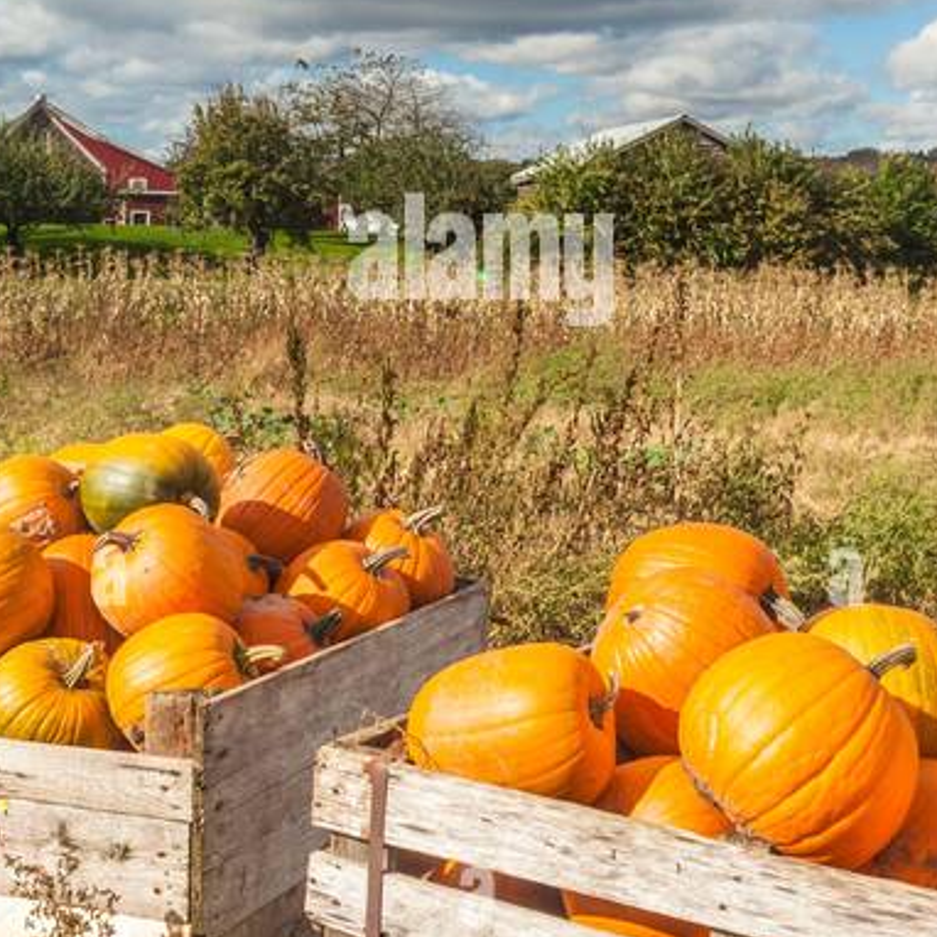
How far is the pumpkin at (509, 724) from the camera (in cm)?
269.5
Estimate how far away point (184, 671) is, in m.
3.402
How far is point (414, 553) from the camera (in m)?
4.273
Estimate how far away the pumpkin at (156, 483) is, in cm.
420.3
